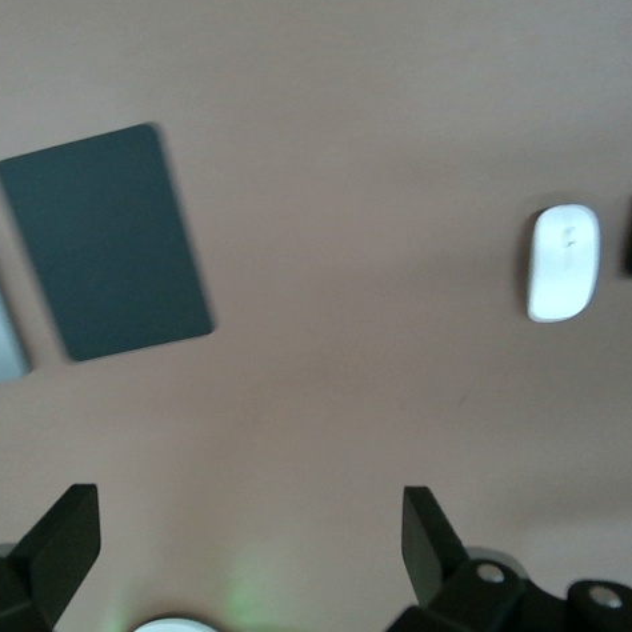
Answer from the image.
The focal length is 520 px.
Depth reading at the white mouse seen at <564, 248> (centimetres)? Roughly is fine. Just the number.
48

Please tell me how long the white mouse seen at <564, 248> is. I need it in centimetres. Roughly is fine. Just the number.
11

For a two-finger grasp, how wide is the white mouse seen at <564, 248> (centimetres)? Roughly is fine. Just the number.
6

